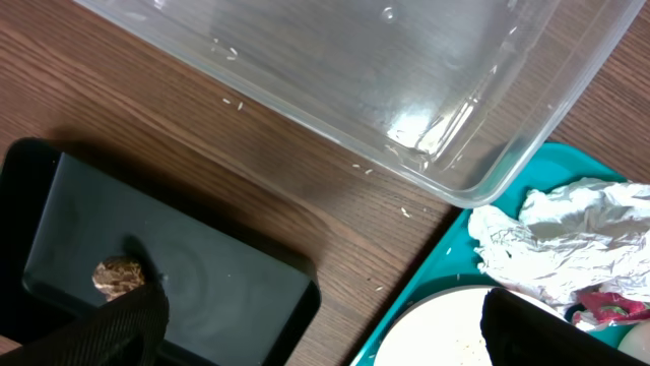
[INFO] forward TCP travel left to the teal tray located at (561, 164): 17.5 cm
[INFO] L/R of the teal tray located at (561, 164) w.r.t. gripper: right
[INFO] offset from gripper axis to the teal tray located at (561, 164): 19.1 cm to the right; 3.0 cm down
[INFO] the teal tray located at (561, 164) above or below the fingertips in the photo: above
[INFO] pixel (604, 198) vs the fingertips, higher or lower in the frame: higher
